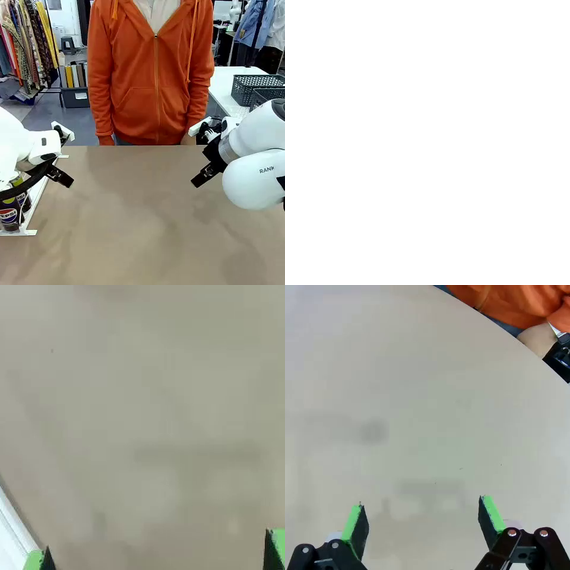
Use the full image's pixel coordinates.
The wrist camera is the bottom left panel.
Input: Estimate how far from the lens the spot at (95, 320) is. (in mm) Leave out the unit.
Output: 269
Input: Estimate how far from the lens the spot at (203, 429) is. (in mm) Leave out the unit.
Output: 246
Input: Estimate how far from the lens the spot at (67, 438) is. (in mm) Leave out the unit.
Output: 260
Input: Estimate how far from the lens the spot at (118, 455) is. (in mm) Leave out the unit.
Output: 253
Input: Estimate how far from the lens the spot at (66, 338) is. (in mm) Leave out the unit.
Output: 271
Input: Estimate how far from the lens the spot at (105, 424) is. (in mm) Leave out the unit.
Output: 257
